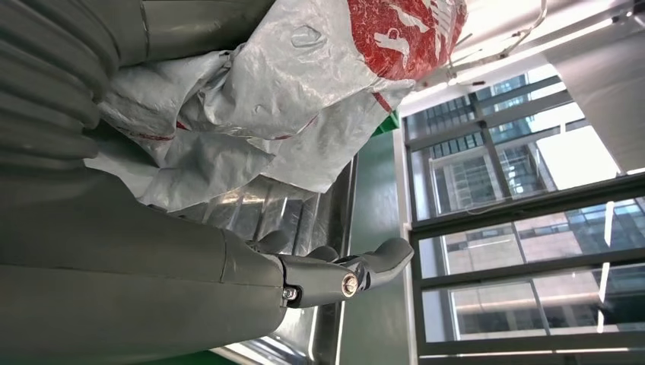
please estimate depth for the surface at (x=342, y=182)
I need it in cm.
36.2

